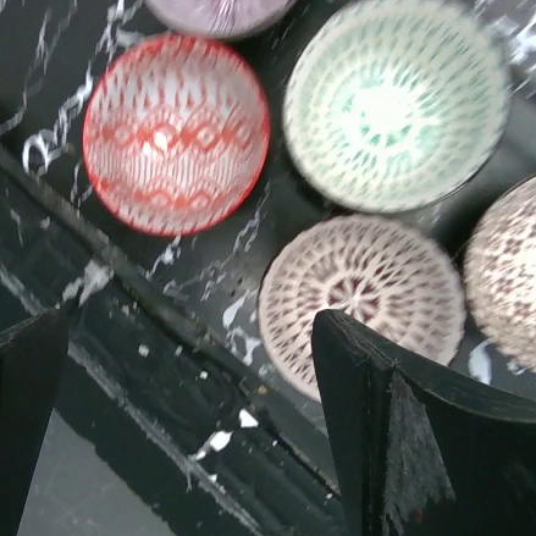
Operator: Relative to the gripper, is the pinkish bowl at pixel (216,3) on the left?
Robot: No.
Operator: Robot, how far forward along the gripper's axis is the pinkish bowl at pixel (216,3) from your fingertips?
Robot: Approximately 25.3 cm.
